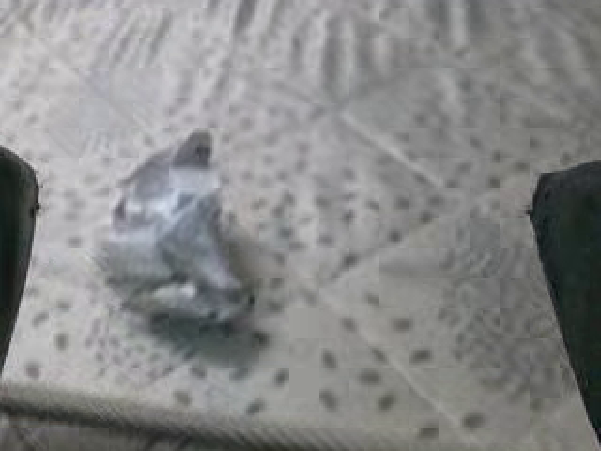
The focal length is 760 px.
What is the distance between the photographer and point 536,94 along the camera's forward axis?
18.04 inches

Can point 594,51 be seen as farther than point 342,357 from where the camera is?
Yes

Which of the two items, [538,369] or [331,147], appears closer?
[538,369]

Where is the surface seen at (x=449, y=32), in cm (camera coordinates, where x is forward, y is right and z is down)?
(51.0, 9.8, -12.8)

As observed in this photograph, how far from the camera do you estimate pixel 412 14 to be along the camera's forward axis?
52.9 cm

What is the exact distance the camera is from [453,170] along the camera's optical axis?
0.404 metres

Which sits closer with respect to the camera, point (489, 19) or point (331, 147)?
point (331, 147)

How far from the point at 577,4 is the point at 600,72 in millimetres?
91

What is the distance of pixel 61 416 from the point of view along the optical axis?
0.298 meters

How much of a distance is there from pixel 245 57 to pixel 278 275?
0.629 ft

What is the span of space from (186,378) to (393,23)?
31.0 cm

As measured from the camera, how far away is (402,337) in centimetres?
32.5

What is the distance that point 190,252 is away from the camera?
0.985 ft

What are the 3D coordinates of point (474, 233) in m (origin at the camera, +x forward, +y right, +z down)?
(0.370, 0.080, 0.003)

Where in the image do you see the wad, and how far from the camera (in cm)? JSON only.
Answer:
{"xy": [175, 237], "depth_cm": 30.1}

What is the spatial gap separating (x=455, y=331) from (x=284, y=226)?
9.3 cm

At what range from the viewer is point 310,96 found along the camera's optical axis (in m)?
0.454

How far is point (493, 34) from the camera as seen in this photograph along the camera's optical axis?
20.09 inches
